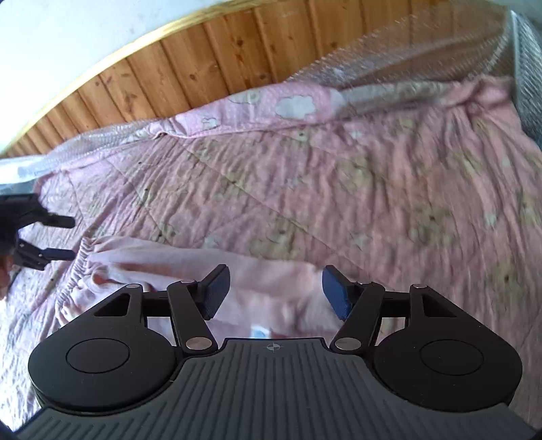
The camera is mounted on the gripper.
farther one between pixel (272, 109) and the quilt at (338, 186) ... pixel (272, 109)
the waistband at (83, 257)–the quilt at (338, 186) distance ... 429 mm
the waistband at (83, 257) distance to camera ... 340 mm
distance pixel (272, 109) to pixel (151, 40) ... 282 mm
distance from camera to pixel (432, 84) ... 353 mm
